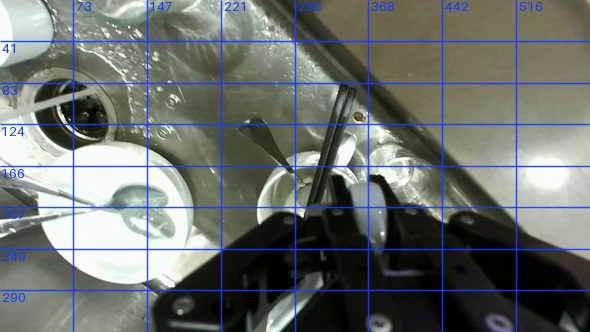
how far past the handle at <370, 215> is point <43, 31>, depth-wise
By about 210mm.
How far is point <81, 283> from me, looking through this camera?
Looks like 419mm.
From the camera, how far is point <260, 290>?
It's roughly 105mm from the lens.
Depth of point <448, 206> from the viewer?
396mm, roughly.
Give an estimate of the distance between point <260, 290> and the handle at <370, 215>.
It comes to 56mm.
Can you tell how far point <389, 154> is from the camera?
Depth: 384mm.
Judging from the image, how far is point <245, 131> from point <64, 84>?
Close to 217mm.
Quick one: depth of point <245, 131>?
It's about 396mm away.
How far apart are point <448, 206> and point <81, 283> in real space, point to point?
Around 456mm.
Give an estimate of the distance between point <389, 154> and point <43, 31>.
388mm
